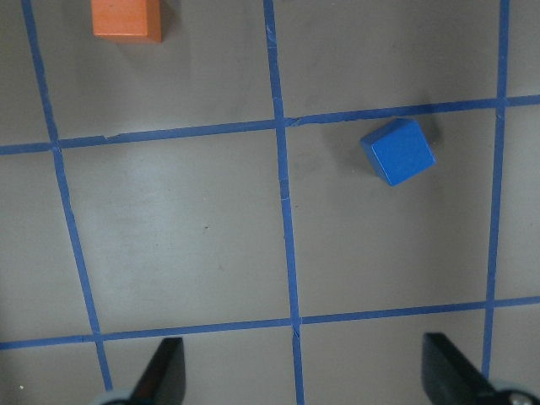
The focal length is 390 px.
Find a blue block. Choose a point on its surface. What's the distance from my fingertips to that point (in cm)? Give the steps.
Where the fingertips would meet: pixel (300, 343), depth ≈ 16.0 cm
Blue block: pixel (398, 151), depth ≈ 37.8 cm
Ahead = object depth − fingertip depth = 37.8 − 16.0 = 21.8 cm
Right of the fingertips ≈ 11.0 cm
Down from the fingertips ≈ -10.7 cm
Total distance = √(ahead² + right² + down²) = √(21.8² + 11.0² + (-10.7)²) = 26.7 cm
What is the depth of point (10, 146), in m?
0.427
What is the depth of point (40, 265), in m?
0.461
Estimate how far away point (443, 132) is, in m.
0.425
